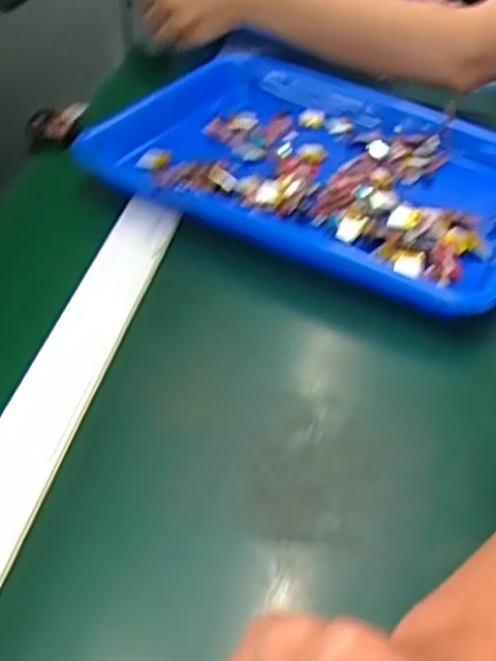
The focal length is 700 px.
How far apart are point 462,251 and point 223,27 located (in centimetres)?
37.6

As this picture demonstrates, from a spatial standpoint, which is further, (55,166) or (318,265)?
(55,166)

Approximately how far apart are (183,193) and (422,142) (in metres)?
0.234

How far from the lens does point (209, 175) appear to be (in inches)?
21.43

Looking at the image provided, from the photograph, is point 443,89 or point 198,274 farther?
point 443,89

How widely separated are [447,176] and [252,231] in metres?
0.217

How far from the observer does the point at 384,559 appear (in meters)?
0.327

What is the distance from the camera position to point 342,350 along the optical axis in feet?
1.509

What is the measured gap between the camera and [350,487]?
0.362m

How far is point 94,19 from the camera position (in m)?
1.574

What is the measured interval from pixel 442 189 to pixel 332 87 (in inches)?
5.58

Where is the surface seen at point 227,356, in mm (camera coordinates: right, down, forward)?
(-13, 18, 480)

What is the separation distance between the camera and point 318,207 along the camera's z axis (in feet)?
1.762

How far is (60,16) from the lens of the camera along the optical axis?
1595 millimetres

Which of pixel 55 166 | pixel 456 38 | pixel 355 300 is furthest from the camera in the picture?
pixel 456 38

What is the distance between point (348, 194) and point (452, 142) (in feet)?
0.455

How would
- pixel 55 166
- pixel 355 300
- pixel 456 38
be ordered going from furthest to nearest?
pixel 456 38
pixel 55 166
pixel 355 300

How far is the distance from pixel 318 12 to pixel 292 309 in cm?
36.2

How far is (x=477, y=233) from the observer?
519 millimetres

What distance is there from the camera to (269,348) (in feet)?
1.569

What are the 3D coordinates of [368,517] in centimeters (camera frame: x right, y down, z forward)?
(6.1, 9.5, 34.8)

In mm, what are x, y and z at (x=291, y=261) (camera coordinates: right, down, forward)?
(32, -49, 506)

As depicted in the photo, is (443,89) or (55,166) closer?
(55,166)
